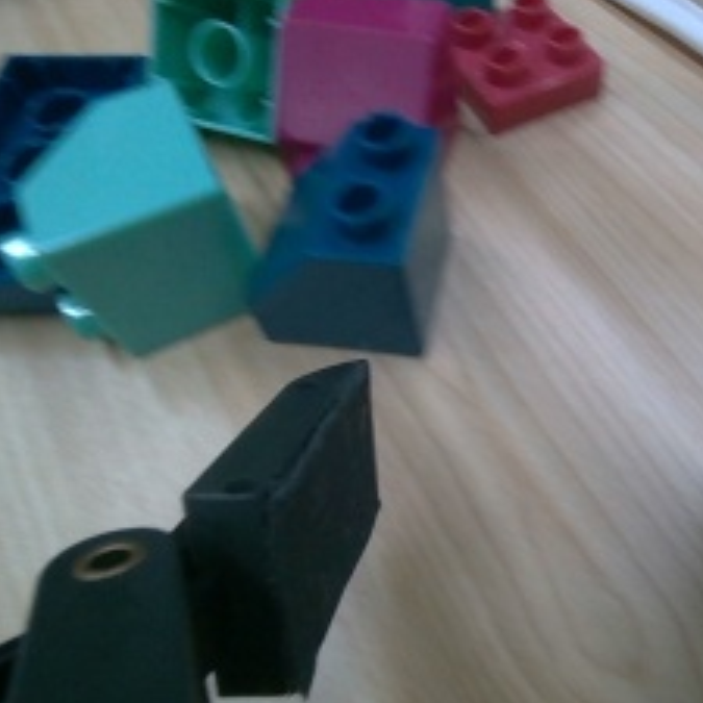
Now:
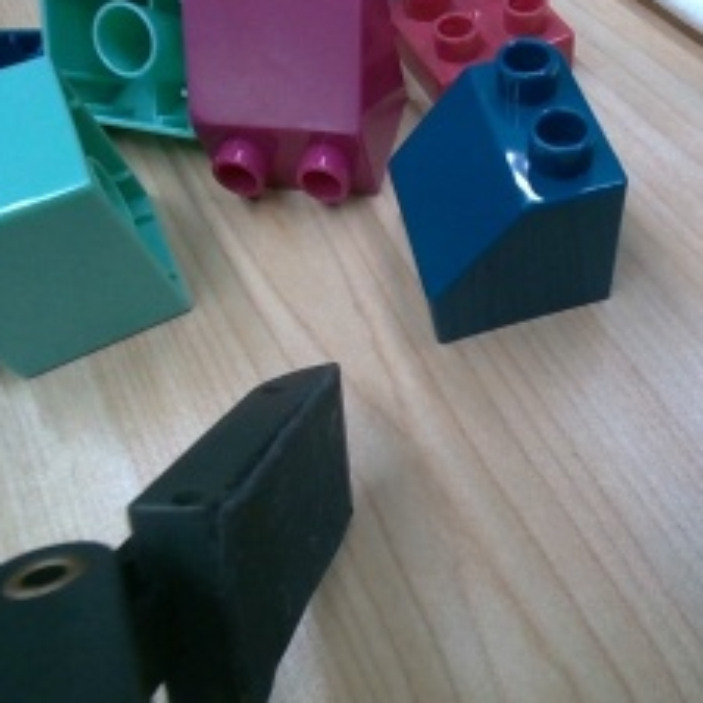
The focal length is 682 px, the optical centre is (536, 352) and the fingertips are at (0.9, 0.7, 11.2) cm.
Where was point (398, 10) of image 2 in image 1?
[455, 42]
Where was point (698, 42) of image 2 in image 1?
out of view
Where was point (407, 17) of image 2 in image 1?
[462, 47]
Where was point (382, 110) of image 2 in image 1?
[440, 133]
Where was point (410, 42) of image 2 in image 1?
[464, 72]
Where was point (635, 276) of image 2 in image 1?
[664, 272]
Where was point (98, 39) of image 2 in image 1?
[192, 51]
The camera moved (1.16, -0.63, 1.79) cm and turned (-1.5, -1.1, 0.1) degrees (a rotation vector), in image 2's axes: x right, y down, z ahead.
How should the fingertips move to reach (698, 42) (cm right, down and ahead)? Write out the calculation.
Match in image 1: out of view, so can't triangulate
Depth by eye ≈ 15.4 cm
Right of the camera = (x - centre x) · depth / focal length = (698 - 536) · 15.4 / 682 = 3.7 cm
Down from the camera = (y - centre y) · depth / focal length = (42 - 352) · 15.4 / 682 = -7.0 cm
From the fingertips = (right, down, depth) - fingertips = (3.7, -7.0, 15.4) - (0.9, 0.7, 11.2) = (2.8, -7.7, 4.2) cm
Between the fingers? no
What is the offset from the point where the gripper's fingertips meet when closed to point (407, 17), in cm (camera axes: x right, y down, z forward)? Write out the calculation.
Match in image 1: (462, 47)
Lens distortion: small
Without the rotation = (462, 47) rotated by (1.5, 1.1, -0.1) degrees = (474, 26)
Disparity in x = 474 - 407 = 67 px
Pixels from centre = 474 - 536 = -62 px
Depth = (focal length · move right - pixels from centre · move ahead) / disparity = (682 · 1.16 - (-62) · 1.79) / 67 = (791.12 - (-110.98)) / 67 = 902.1 / 67 = 13.5 cm
Right of the camera = (x - centre x) · depth / focal length = (407 - 536) · 13.5 / 682 = -2.6 cm
Down from the camera = (y - centre y) · depth / focal length = (17 - 352) · 13.5 / 682 = -6.6 cm
From the fingertips = (right, down, depth) - fingertips = (-2.6, -6.6, 13.5) - (0.9, 0.7, 11.2) = (-3.5, -7.3, 2.3) cm
Between the fingers? no
